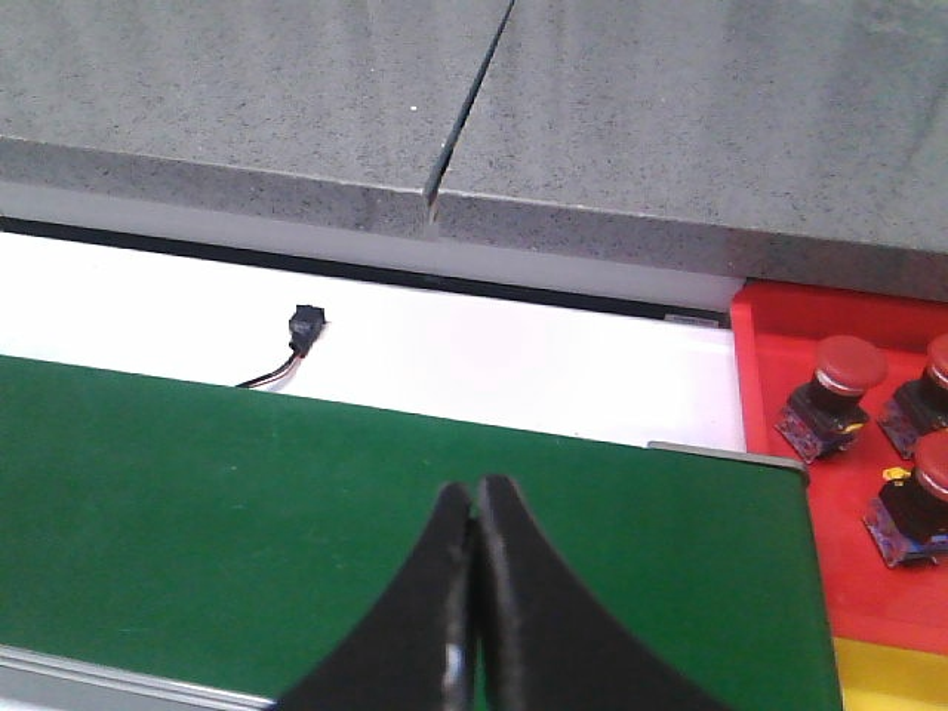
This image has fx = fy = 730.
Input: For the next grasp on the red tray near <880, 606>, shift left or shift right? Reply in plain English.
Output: With respect to the fingers, the red tray near <880, 606> is located on the right.
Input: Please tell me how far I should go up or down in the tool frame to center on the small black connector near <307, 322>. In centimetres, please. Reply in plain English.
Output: The up/down move of the end effector in its own frame that lines it up with the small black connector near <307, 322> is 9.8 cm down.
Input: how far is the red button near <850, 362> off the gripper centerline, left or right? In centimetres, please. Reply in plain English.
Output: The lateral shift required before the jaws line up with the red button near <850, 362> is 20.3 cm right.
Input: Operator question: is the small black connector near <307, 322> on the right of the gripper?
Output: No
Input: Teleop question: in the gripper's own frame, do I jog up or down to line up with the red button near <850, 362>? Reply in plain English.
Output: In the gripper's frame, the vertical direction toward the red button near <850, 362> is down.
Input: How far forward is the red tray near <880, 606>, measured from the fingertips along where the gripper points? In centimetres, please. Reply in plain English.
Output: The forward offset of the red tray near <880, 606> from the gripper's fingertips along the approach axis is 21.4 cm.
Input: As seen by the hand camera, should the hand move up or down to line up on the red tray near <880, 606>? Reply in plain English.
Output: To point straight at the red tray near <880, 606>, the robot's hand shifts in its camera picture down.
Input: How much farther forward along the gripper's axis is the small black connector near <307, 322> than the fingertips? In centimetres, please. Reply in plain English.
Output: The approach-axis offset between the TCP and the small black connector near <307, 322> is 38.5 cm.
